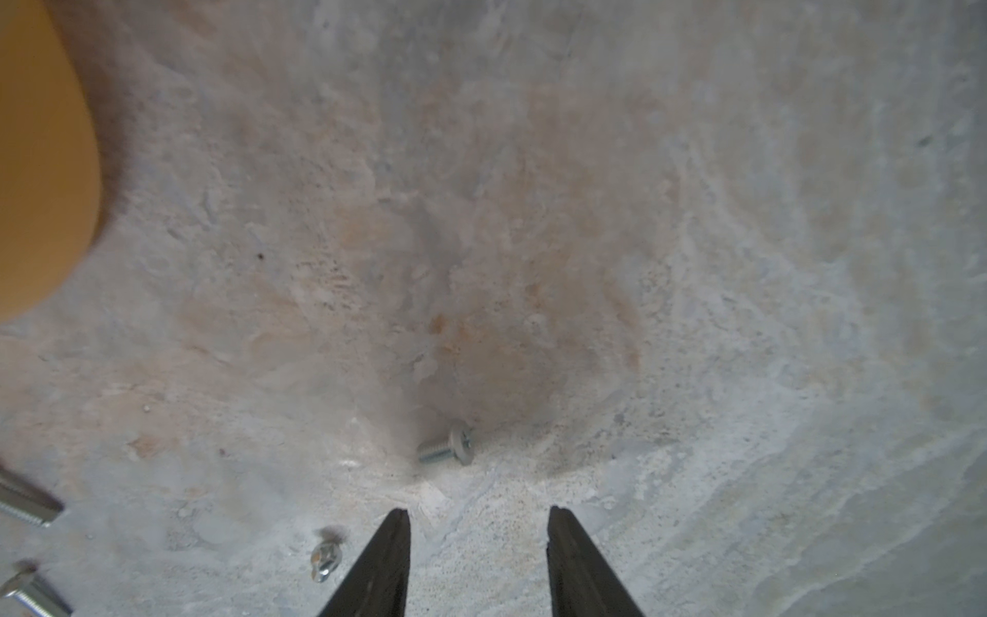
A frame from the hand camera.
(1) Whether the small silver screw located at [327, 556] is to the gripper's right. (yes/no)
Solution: no
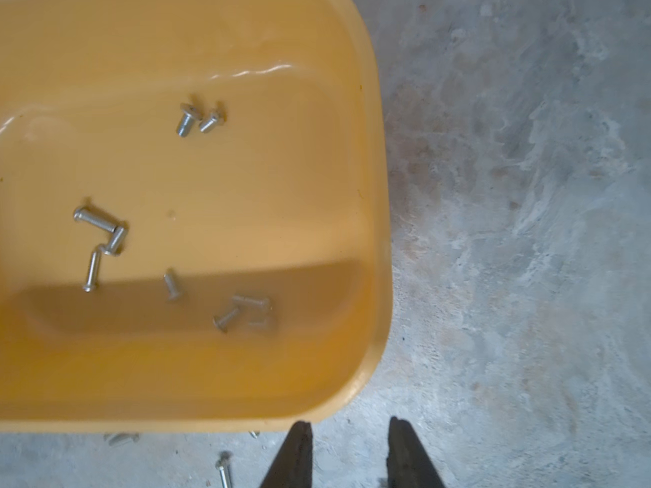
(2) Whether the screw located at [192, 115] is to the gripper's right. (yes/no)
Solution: no
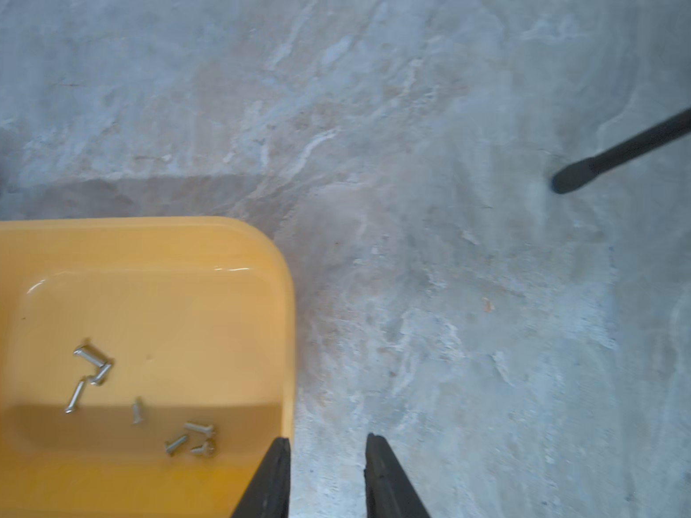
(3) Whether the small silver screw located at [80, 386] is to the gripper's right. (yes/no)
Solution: no
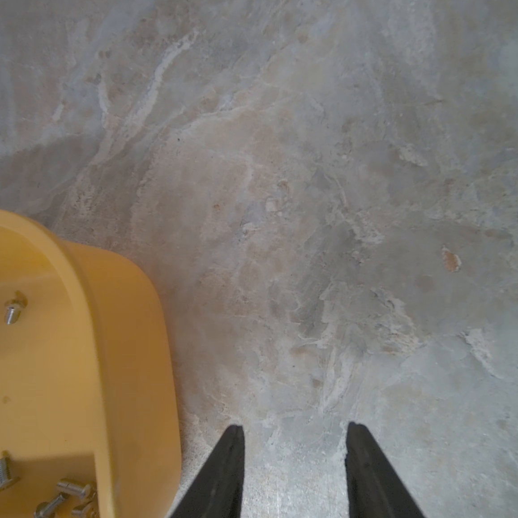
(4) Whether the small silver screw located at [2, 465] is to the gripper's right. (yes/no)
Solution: no
